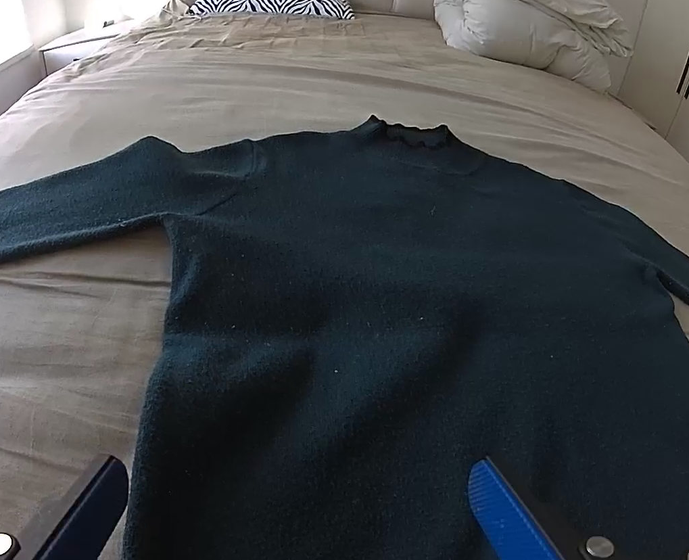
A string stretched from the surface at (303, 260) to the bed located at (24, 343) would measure 197 millimeters.
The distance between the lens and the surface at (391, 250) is 309 millimeters.
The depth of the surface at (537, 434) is 209 millimeters.
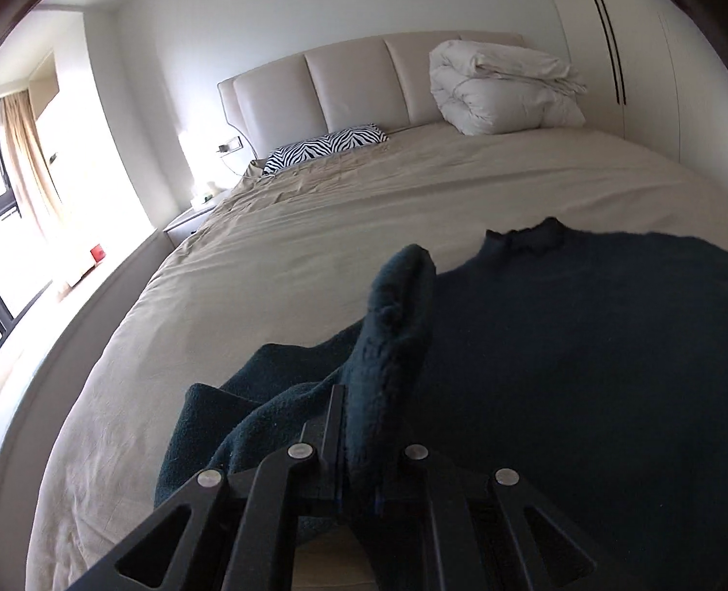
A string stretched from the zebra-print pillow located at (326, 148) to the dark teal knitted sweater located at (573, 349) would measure 1329 millimeters.
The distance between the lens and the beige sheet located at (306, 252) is 407 millimeters.
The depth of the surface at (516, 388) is 163 millimeters.
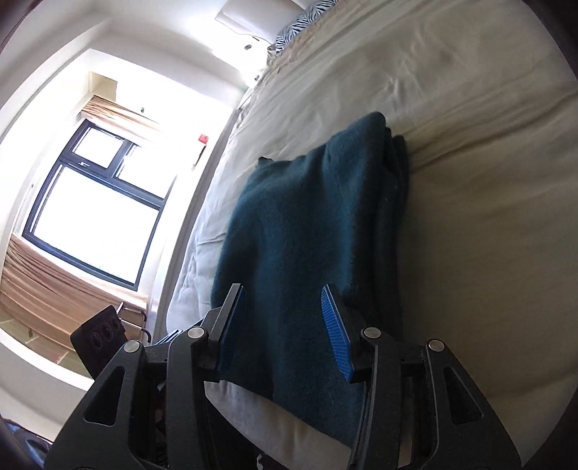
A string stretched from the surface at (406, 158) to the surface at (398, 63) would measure 177 millimeters.
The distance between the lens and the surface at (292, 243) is 180 millimeters.
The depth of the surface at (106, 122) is 1760 millimeters.
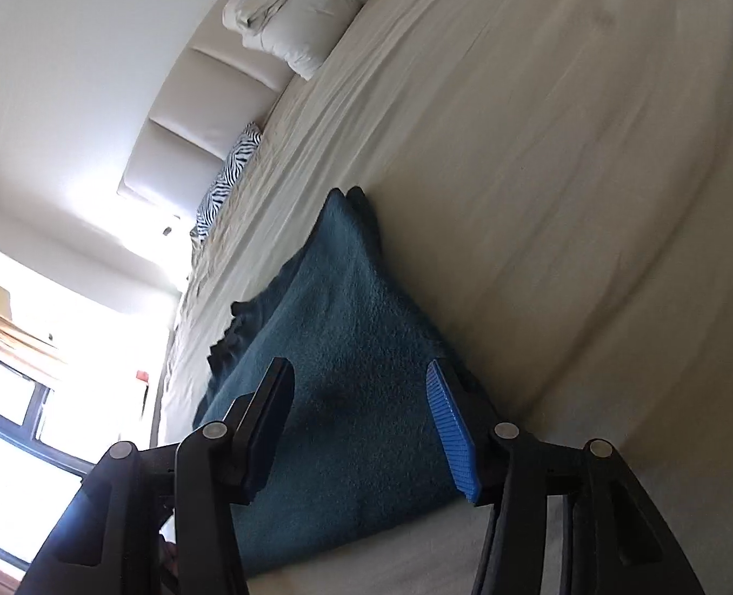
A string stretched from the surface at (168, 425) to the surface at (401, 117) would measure 871 millimeters.
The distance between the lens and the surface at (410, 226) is 213 millimeters.
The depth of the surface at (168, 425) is 724 millimeters.
